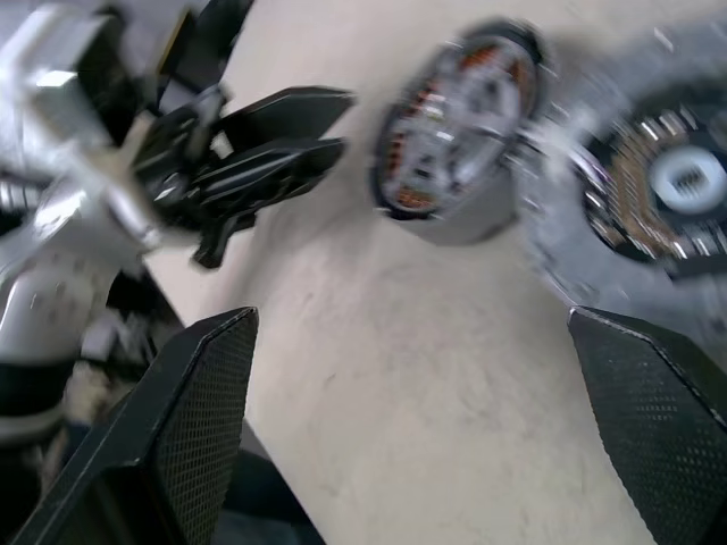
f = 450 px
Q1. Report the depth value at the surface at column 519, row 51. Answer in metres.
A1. The surface at column 519, row 51 sits about 0.152 m away.

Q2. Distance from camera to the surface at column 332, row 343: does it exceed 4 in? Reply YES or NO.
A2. YES

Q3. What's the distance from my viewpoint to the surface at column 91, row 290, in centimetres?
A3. That's 24.5 cm.

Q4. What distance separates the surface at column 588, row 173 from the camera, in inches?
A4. Approximately 4.7 in.

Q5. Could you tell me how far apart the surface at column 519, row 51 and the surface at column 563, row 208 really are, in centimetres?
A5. That's roughly 6.5 cm.

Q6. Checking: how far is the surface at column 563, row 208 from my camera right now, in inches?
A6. Its depth is about 4.8 in.

